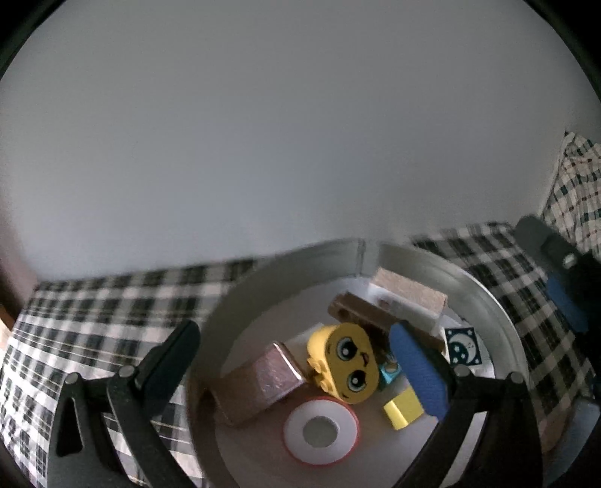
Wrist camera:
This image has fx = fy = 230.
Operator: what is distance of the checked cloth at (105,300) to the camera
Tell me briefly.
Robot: About 27.8 cm from the camera.
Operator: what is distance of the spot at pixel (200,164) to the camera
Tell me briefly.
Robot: About 24.1 cm from the camera.
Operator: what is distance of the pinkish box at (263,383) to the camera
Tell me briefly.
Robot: About 15.6 cm from the camera.
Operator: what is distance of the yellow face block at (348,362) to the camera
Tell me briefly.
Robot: About 14.7 cm from the camera.
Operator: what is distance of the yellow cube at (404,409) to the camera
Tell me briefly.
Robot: About 12.6 cm from the camera.
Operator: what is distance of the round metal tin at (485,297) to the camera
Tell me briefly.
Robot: About 15.8 cm from the camera.
